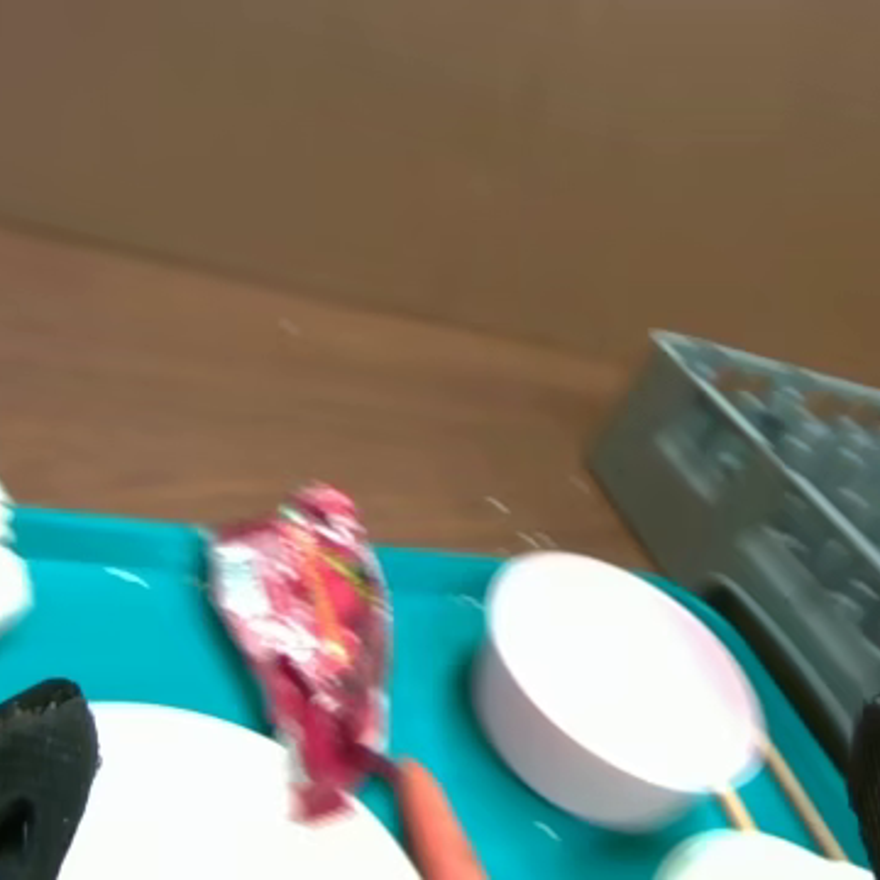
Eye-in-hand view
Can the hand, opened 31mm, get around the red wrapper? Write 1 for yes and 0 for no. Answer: 0
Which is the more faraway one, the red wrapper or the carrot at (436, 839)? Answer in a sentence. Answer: Between the red wrapper and the carrot at (436, 839), the more distant from the lens is the red wrapper.
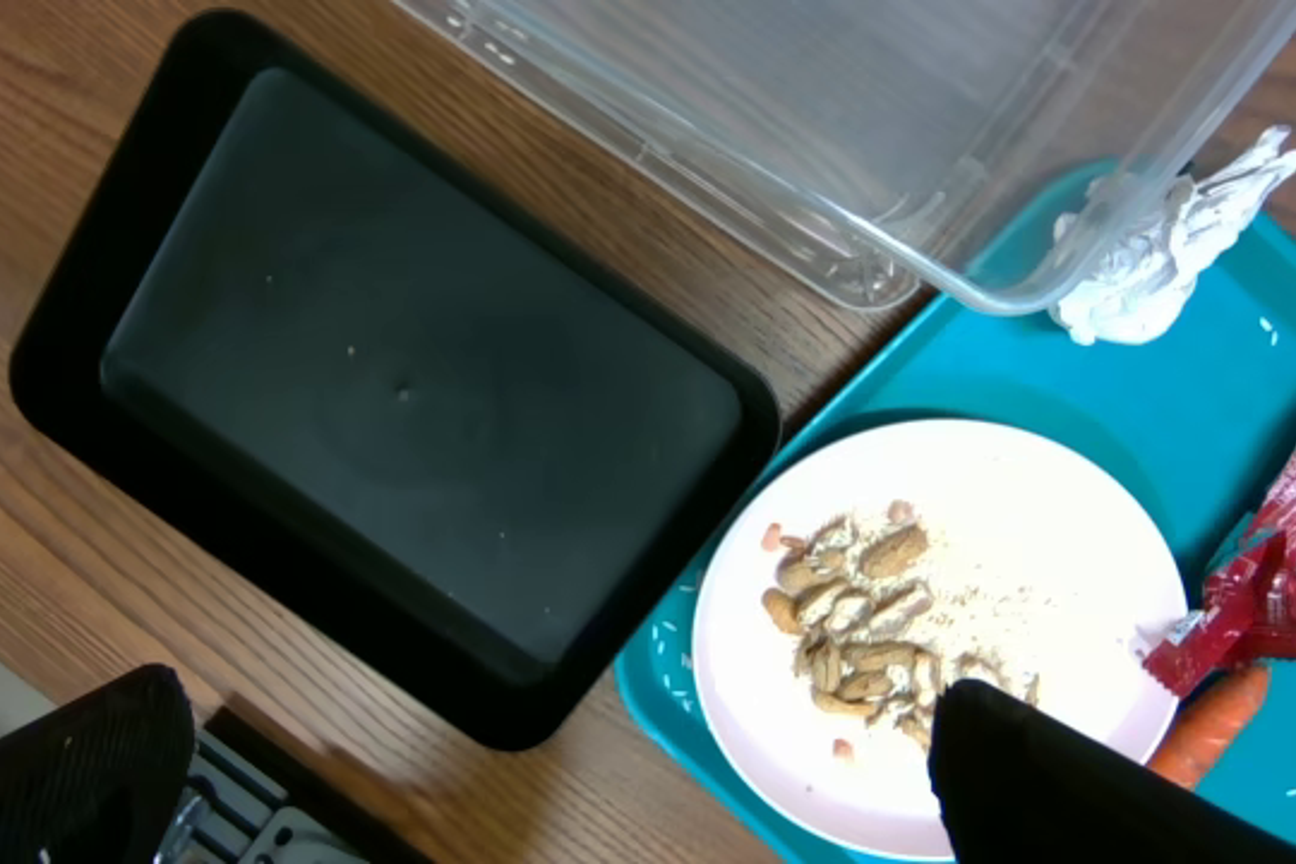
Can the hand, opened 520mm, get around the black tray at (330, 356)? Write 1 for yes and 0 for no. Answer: 1
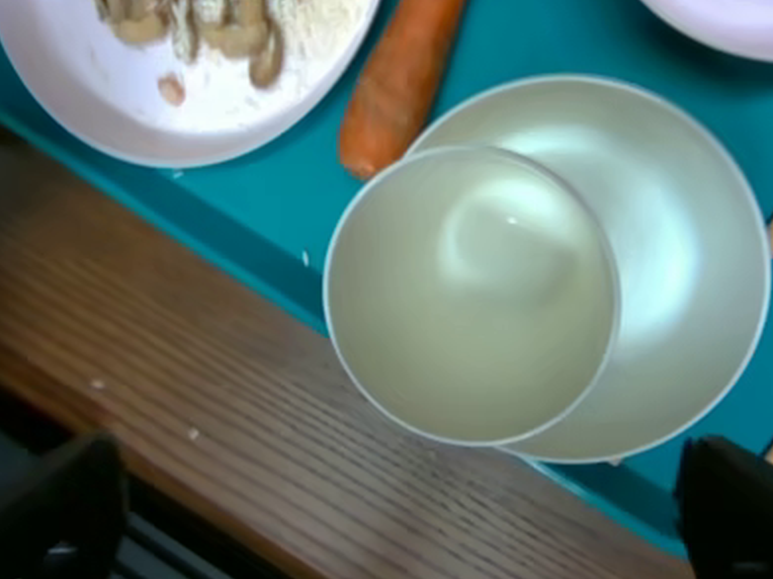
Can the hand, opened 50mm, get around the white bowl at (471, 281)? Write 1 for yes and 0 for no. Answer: 0
